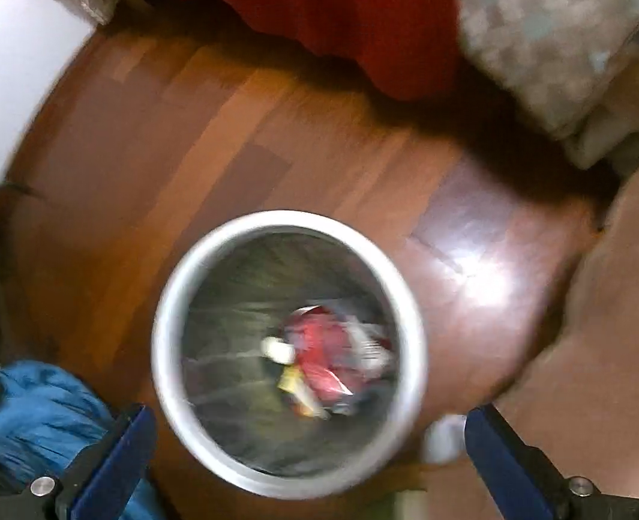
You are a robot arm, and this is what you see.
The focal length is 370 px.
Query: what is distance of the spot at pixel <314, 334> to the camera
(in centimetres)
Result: Roughly 46.5 cm from the viewpoint.
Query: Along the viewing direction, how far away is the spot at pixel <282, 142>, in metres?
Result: The depth is 0.655 m.
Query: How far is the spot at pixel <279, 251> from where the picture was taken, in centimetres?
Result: Around 36.2 cm.
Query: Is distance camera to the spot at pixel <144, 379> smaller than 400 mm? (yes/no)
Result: no
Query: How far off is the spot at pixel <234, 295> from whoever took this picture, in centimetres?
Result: The camera is 39.3 cm from the spot at pixel <234, 295>.
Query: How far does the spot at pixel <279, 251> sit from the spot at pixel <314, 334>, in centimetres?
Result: 14.9 cm or so.
